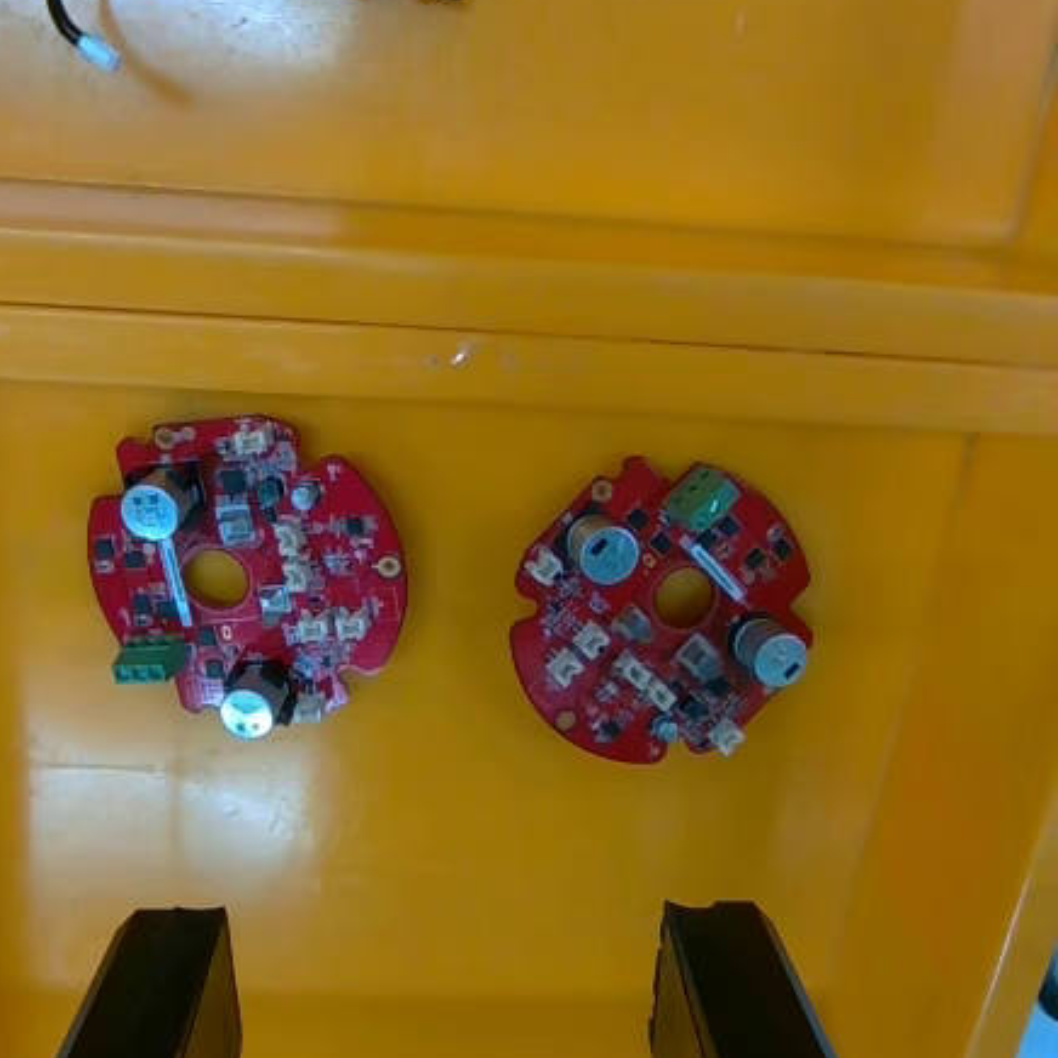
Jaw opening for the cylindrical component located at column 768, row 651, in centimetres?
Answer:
About 2.1 centimetres.
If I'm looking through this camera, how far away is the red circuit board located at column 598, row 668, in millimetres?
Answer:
About 277 millimetres.
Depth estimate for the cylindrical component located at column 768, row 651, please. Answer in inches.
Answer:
About 10.6 inches.
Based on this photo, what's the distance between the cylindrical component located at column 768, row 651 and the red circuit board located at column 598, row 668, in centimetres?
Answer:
About 4.8 centimetres.
